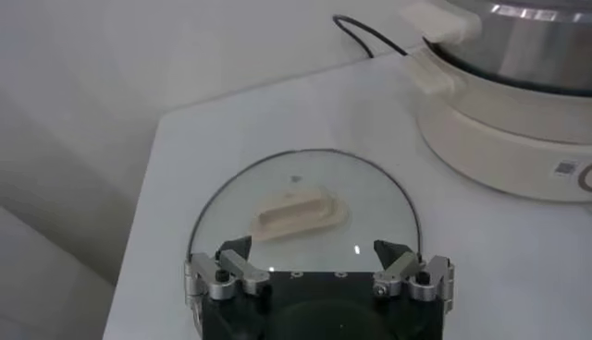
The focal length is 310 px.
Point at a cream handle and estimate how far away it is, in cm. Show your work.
Location: (294, 212)
Edge pixels: (252, 222), (343, 201)
Size in pixels = √((343 − 252)² + (222 − 201)²) = 93 px
True size ≈ 10.8 cm
Depth = focal length × true size / size in pixels = 310 × 10.8 / 93 = 36.0 cm
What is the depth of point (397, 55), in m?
0.623
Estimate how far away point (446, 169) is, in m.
0.397
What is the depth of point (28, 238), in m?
0.534
